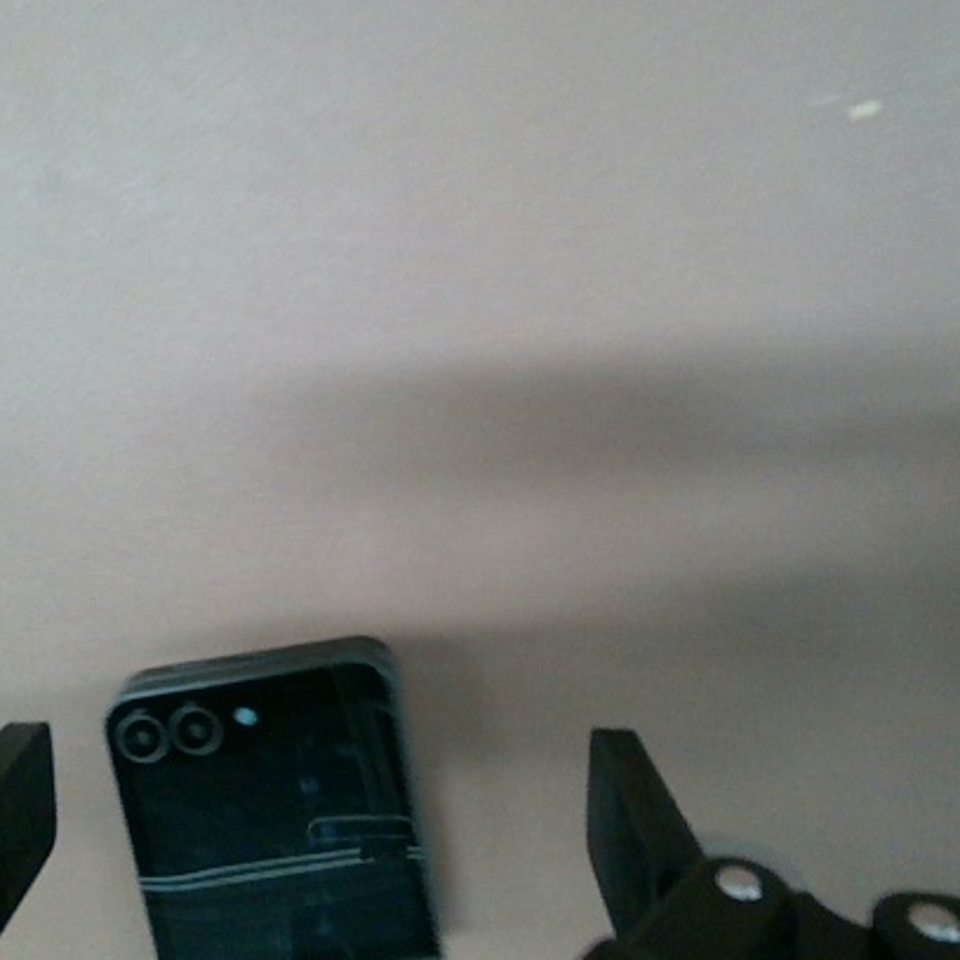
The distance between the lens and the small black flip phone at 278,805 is 0.215 m.
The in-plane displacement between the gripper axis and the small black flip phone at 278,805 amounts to 0.015 m left and 0.038 m down.
